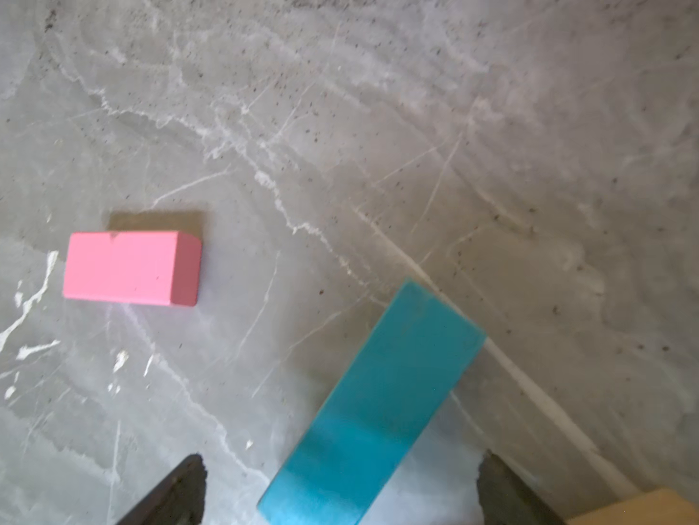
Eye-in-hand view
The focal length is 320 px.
Along the gripper's pointing direction, the blue block located at (372, 423) lies ahead of the fingertips by 0.4 inches.
The left-right offset of the blue block located at (372, 423) with respect to the end effector is 0.4 inches to the right.
